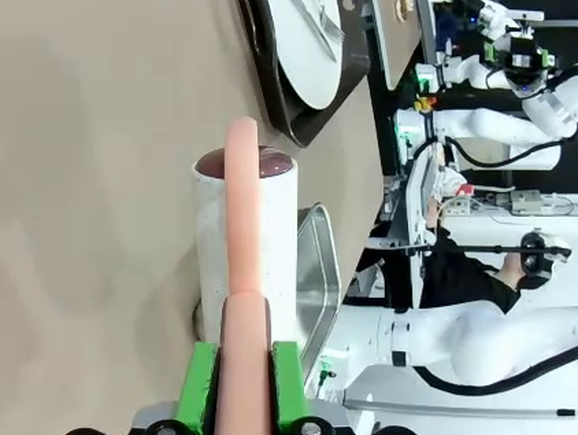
Question: From where the camera is, is point 510,221 the more distant one compared to point 74,17? Return JSON.
Answer: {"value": true}

Question: Measure point 129,405 to the lint roller near 247,233, straight line. Answer in inches. Return JSON.
Answer: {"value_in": 7.3}

Question: Tell me how far into the scene point 14,281 sits, measured from the camera. Answer in inches. Return JSON.
Answer: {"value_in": 8.4}

Question: Compare point 129,405 with the lint roller near 247,233: which one is closer to the camera? Return JSON.
Answer: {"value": "lint roller near 247,233"}

Question: What's the z-distance of point 134,43 from the camera, in inches? Return JSON.
Answer: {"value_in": 12.0}

Question: Determine the distance from point 477,88 to point 74,17. Answer in inches. Return JSON.
Answer: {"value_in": 95.5}

Question: checking depth order, point 285,353 or point 477,88 nearer the camera? Return JSON.
Answer: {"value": "point 285,353"}

Question: Could you tell me how far apart point 14,281 and point 510,221 really are, in inches? Return JSON.
Answer: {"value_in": 187.2}

